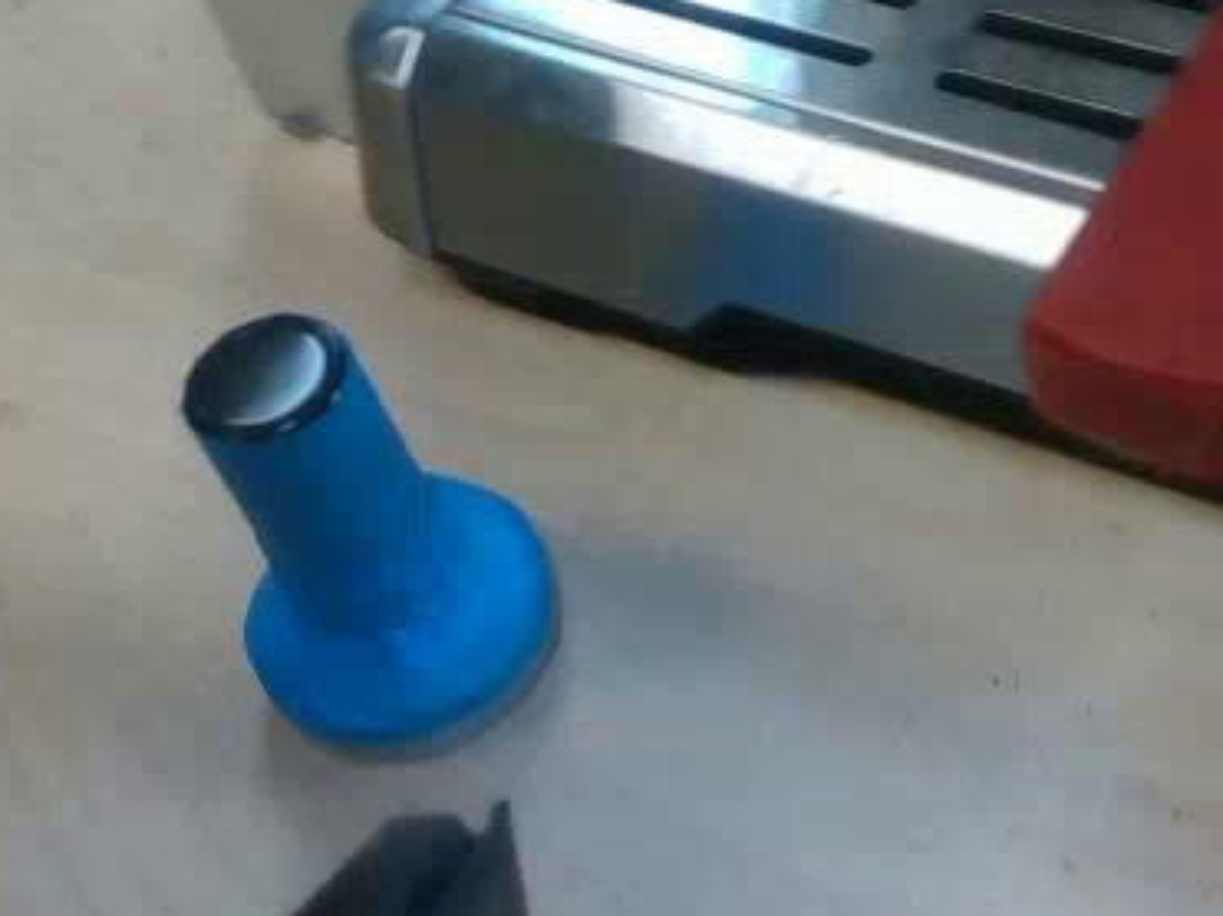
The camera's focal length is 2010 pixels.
Where would you grab the blue tamper, its right or left side, to pull it in toward the middle of the image?
Answer: right
Suppose a robot drags the blue tamper a little to the right. Relative to the image, is that away from the centre or toward the centre?
Answer: toward the centre
